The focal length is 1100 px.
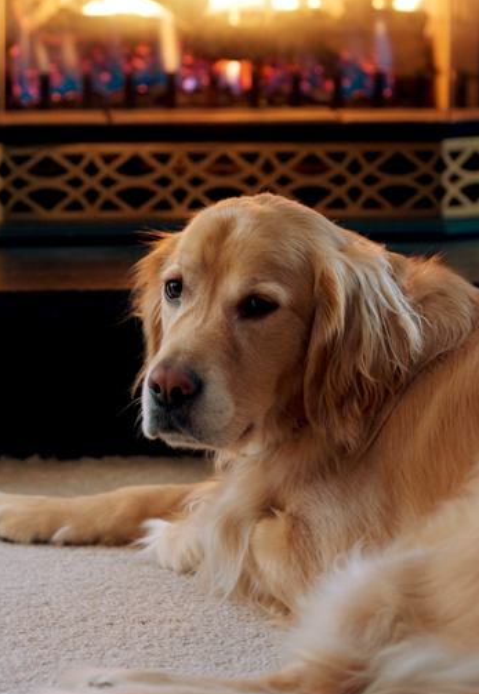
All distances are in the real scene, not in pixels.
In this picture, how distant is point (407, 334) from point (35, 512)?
0.85 metres

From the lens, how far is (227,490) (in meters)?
2.03

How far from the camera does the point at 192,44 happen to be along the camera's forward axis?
150 inches

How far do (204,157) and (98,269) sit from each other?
826mm

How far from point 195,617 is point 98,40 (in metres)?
2.48

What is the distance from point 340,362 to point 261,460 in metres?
0.25

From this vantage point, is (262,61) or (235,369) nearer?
(235,369)

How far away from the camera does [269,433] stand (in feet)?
6.41

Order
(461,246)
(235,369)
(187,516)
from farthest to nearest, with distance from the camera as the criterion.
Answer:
(461,246)
(187,516)
(235,369)

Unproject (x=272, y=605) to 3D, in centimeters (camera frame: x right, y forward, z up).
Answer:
(6, 195, -45)

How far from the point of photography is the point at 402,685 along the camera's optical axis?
1.41 meters

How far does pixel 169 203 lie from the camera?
3876 mm

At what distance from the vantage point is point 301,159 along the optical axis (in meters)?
3.87

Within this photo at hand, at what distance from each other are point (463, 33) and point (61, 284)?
1.90 meters

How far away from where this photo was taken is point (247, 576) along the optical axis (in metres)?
1.98

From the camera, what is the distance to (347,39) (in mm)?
3839

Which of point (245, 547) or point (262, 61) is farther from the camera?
point (262, 61)

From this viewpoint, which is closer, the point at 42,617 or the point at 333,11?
the point at 42,617

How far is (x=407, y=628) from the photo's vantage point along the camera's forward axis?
1.51 meters

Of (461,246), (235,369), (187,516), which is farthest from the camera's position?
(461,246)

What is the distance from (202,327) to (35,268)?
1.52m

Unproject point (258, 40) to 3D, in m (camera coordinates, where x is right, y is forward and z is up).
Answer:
(0.07, 3.83, 1.08)

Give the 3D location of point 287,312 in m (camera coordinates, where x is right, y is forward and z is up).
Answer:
(0.08, 1.87, 0.06)
